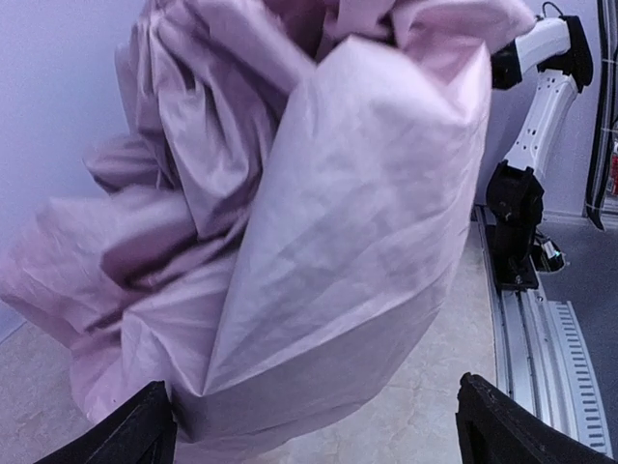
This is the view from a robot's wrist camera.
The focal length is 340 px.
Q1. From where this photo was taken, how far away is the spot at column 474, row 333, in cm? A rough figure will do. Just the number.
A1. 38

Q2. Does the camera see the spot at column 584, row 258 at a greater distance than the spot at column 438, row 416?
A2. yes

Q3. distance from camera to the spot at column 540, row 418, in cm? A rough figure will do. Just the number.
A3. 25

